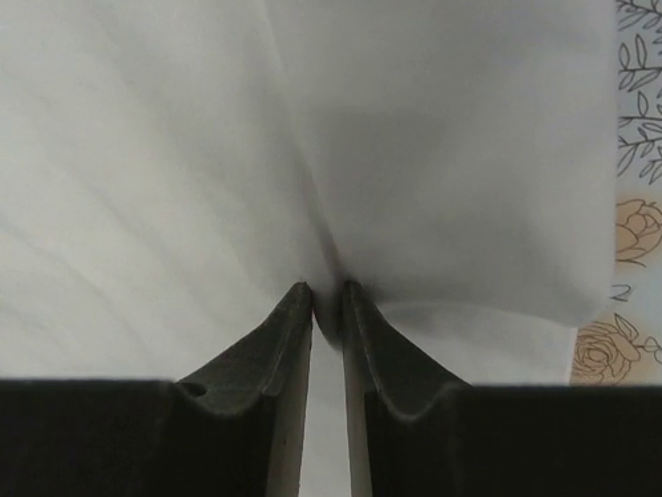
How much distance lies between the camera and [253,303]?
16.7 centimetres

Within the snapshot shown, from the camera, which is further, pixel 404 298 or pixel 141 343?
pixel 141 343

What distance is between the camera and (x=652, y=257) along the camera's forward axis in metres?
0.123

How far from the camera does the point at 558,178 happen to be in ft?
0.397

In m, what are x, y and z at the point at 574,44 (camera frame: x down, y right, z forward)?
(-0.042, 0.050, 0.104)

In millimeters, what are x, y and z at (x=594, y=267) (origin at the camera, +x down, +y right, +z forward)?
(5, 66, 130)

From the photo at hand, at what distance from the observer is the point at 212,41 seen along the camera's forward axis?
0.403 ft

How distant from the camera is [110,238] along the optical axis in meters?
0.166

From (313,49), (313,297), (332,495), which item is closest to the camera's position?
(313,49)

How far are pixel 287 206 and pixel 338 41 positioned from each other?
4.7cm

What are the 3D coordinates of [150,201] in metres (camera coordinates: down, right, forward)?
(-0.014, -0.053, 0.154)

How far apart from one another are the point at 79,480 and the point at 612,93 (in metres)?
0.116

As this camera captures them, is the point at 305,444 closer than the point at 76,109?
No

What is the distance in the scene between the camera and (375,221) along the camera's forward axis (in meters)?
0.140

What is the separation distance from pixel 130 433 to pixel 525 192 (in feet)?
0.368

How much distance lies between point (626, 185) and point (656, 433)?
0.323 feet

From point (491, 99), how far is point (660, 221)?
48mm

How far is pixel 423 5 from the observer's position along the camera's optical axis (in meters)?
0.107

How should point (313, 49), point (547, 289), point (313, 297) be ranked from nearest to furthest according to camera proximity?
point (313, 49) < point (547, 289) < point (313, 297)

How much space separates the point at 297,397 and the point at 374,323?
0.022 m

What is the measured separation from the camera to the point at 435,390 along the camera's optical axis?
0.251 ft

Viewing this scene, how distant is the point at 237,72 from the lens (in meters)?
0.126

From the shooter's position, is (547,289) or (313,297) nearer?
(547,289)
